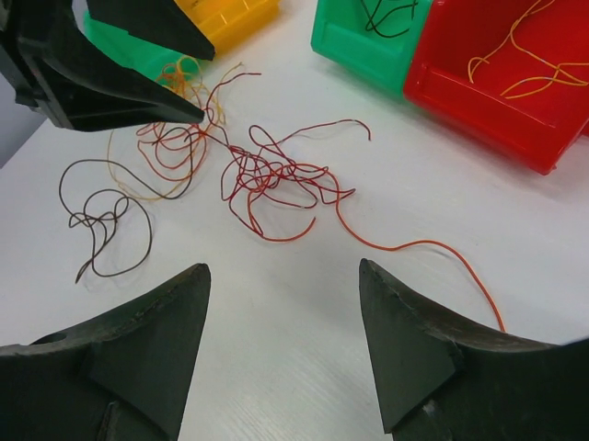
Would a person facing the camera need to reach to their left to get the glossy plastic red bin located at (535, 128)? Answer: yes
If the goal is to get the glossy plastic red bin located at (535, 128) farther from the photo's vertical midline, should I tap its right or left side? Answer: left
